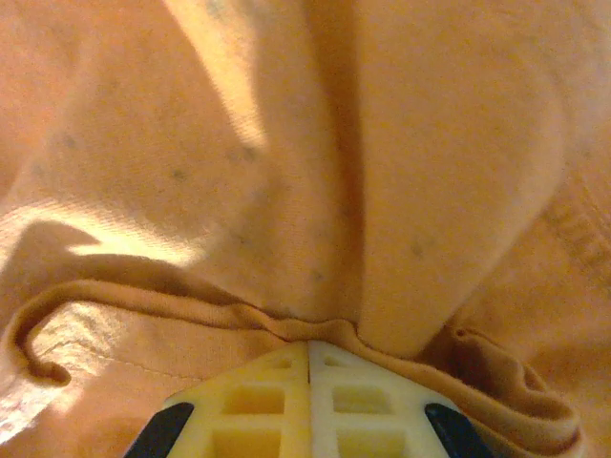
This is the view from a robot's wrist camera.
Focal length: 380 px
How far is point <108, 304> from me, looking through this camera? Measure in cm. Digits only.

9

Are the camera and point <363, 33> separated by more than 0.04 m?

yes

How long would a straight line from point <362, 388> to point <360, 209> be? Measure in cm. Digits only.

4

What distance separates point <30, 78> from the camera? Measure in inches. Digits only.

3

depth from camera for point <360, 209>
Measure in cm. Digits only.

8

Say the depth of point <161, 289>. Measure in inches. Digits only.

4

